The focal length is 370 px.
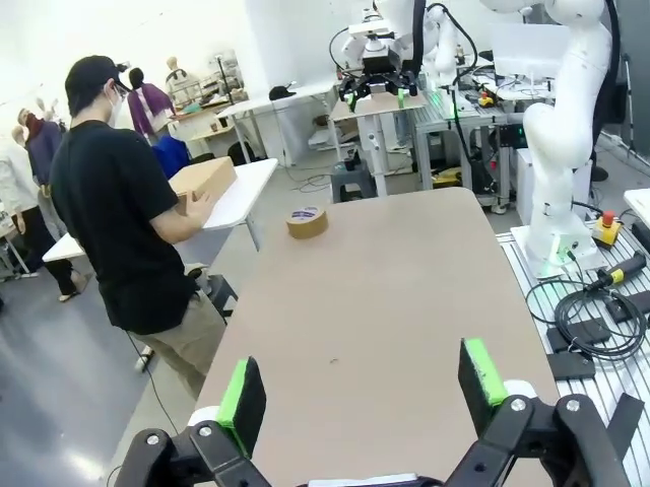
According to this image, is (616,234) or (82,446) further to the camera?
(82,446)

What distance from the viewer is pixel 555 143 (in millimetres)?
668

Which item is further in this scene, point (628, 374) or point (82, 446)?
point (82, 446)

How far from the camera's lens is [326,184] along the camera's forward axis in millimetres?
3434

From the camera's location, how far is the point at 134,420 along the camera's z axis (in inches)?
62.68

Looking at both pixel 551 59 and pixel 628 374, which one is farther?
pixel 551 59

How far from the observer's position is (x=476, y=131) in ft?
7.712

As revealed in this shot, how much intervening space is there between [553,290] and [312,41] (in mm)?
4182

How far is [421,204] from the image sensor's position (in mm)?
980

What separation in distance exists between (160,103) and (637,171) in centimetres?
507.2

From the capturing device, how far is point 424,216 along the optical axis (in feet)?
3.033

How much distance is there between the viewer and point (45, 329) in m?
2.447

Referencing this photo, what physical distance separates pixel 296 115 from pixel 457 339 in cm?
386.9

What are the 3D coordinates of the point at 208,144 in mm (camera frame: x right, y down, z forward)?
(-1297, -1173, 3926)

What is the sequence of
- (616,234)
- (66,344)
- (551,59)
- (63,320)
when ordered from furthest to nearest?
(63,320), (66,344), (551,59), (616,234)

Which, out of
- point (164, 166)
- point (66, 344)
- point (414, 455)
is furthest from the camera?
point (164, 166)

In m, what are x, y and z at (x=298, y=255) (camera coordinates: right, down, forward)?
(-0.062, 0.018, 0.912)

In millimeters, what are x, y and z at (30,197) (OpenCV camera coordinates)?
(-2205, -383, 2134)

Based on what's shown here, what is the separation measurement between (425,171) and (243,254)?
1427 millimetres

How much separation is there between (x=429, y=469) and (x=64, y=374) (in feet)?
8.223

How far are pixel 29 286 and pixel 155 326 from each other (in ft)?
11.993

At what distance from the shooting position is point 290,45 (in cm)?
399.5

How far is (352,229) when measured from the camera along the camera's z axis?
0.949 meters
